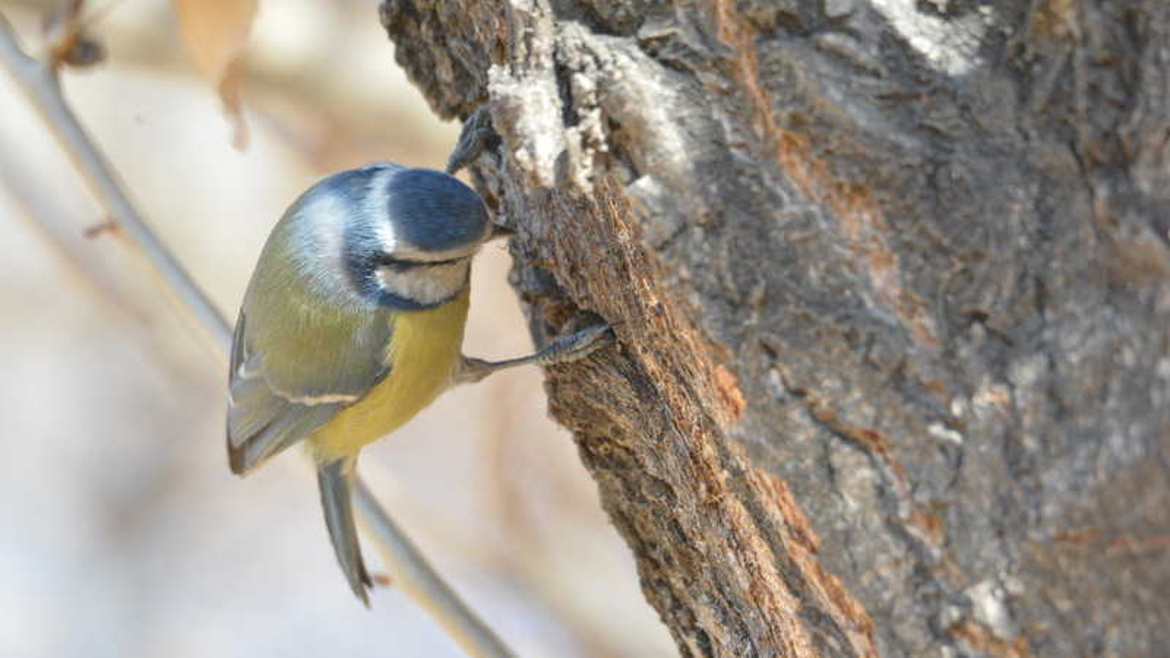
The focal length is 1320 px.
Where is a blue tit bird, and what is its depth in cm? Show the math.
Position in the image: (359, 325)
Edges: (244, 474), (438, 171)
Size in pixels = √((438 − 244)² + (474 − 171)²) = 360 px
Physical size ≈ 8.0 cm
Distance from the camera = focal length × physical size / size in pixels = 1320 × 8.0 / 360 = 29.3 cm
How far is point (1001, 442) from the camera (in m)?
0.18
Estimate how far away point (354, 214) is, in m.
0.28
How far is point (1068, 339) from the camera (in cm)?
17.9
